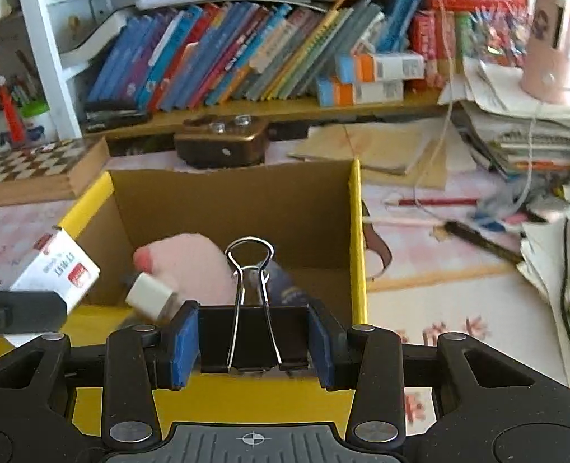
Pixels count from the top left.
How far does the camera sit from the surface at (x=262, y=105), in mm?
The surface at (x=262, y=105) sits 720 mm from the camera.
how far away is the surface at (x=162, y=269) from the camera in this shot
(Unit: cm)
The surface at (x=162, y=269) has a depth from the camera of 31.9 cm.
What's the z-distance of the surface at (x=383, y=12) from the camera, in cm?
The surface at (x=383, y=12) appears at a camera distance of 65.1 cm.
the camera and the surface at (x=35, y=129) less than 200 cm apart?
Yes.
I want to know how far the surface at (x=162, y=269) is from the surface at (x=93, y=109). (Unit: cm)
The vector from the surface at (x=162, y=269) to the surface at (x=93, y=109) has a length of 54.2 cm.
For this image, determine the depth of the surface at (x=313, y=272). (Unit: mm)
The range from the camera to the surface at (x=313, y=272) is 410 mm.
